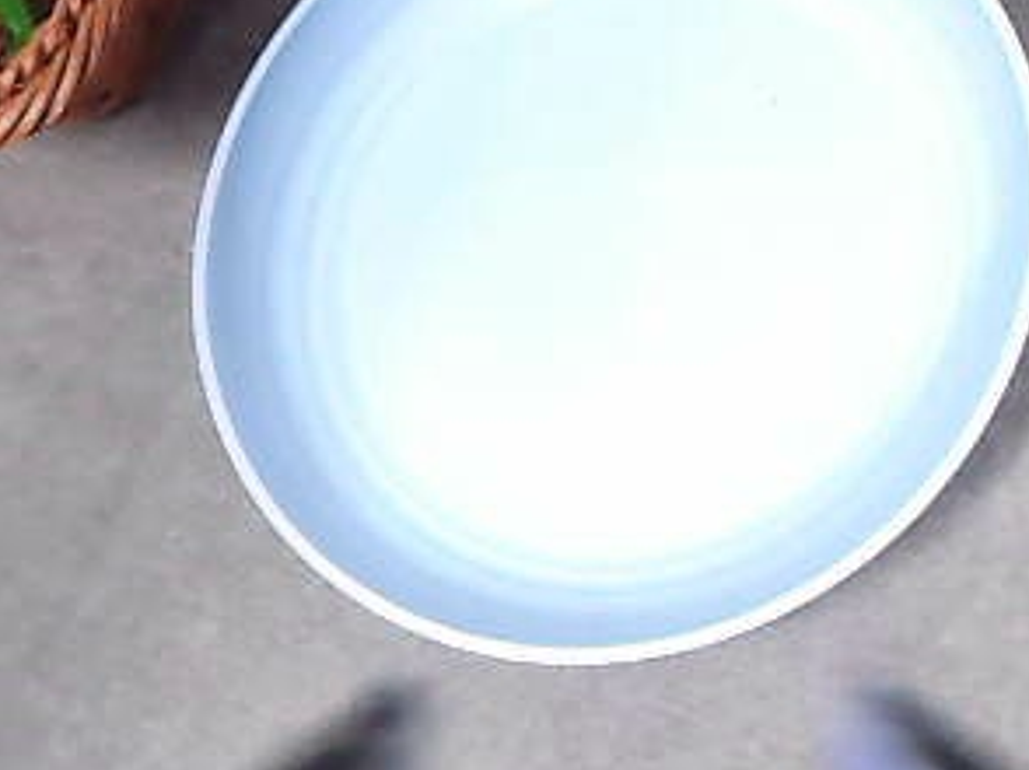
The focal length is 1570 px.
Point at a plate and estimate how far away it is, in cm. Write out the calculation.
Pixel: (621, 225)
Edges: (224, 444), (1016, 48)
Apparent size = sqrt((1016 - 224)^2 + (444 - 48)^2) = 885 px
Physical size: about 19.9 cm
Distance = focal length * physical size / apparent size = 1570 * 19.9 / 885 = 35.3 cm
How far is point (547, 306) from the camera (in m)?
0.375
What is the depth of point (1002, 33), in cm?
33.4
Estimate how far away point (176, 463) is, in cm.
39.2
